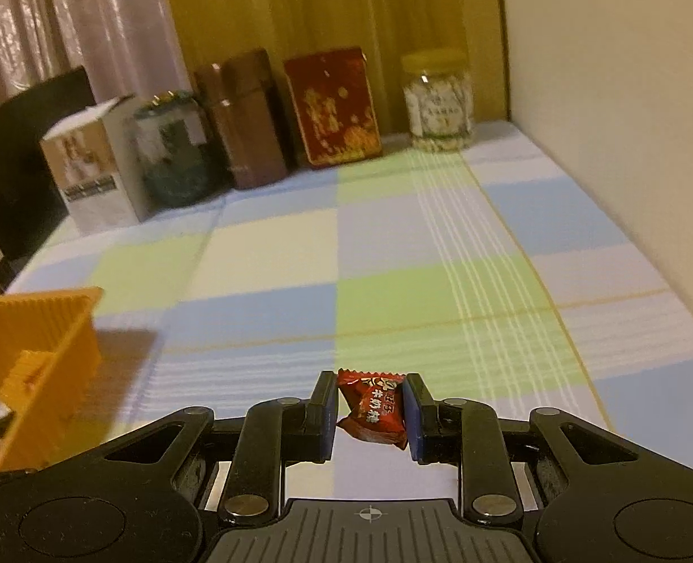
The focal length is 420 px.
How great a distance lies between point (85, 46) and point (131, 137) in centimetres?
117.7

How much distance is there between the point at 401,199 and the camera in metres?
0.491

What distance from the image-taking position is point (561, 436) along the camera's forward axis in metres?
0.072

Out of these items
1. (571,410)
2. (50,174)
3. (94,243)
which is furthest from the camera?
(50,174)

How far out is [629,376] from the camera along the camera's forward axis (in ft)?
0.785

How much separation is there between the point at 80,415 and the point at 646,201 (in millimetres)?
558

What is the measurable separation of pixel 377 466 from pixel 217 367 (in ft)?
0.532

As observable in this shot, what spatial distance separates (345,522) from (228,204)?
576 millimetres

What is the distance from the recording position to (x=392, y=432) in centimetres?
11.6

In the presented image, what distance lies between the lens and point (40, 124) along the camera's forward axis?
2.301 feet

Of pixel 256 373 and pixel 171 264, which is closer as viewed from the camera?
pixel 256 373

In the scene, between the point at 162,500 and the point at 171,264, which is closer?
the point at 162,500

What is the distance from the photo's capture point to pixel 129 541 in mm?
45

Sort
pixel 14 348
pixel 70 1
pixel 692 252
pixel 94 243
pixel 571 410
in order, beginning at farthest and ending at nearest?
pixel 70 1, pixel 94 243, pixel 14 348, pixel 692 252, pixel 571 410

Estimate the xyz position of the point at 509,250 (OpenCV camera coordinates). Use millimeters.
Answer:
(152, -30, 377)

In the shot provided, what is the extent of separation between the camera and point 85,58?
1.254 meters

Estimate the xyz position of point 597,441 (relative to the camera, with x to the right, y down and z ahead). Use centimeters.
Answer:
(5.0, 3.2, 7.0)

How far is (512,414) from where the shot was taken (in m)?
0.245

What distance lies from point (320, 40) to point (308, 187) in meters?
0.237

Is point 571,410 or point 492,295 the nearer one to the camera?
point 571,410

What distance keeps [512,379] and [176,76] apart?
1.569m

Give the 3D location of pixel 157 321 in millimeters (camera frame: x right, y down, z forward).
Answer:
(-195, 41, 405)

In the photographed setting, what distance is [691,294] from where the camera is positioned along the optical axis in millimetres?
265
